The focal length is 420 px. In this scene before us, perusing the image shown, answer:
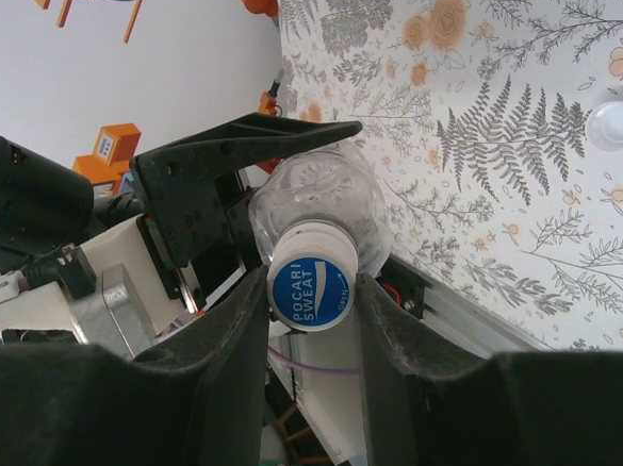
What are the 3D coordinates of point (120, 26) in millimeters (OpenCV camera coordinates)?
(-281, -306, 610)

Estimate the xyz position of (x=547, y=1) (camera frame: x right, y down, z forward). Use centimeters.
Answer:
(16.0, -15.7, 27.5)

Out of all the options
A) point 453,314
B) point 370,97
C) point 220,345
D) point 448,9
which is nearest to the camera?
point 220,345

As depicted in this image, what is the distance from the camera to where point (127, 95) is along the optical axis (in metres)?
0.644

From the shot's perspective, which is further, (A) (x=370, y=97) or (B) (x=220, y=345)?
(A) (x=370, y=97)

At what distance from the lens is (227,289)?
266 mm

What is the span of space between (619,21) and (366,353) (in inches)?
10.47

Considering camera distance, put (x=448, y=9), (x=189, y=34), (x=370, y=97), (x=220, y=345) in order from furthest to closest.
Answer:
(x=189, y=34)
(x=370, y=97)
(x=448, y=9)
(x=220, y=345)

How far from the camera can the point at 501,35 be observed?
312 mm

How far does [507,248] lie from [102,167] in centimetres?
59.4

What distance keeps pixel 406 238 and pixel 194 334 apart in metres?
0.421

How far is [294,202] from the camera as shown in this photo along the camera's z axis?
0.180m

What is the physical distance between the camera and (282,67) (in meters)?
0.744

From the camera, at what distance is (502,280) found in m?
0.370

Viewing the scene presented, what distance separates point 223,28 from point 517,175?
547 millimetres

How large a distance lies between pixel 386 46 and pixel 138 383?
45.6 centimetres

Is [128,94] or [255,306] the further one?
[128,94]

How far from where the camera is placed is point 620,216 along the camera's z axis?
268 mm

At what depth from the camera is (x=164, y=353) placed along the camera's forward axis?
74mm

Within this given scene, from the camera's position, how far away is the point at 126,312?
0.570ft

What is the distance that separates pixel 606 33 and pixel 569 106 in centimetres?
4.8

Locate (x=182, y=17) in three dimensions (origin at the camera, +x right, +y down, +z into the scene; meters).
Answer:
(-0.201, -0.336, 0.645)

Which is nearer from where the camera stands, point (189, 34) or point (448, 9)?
point (448, 9)
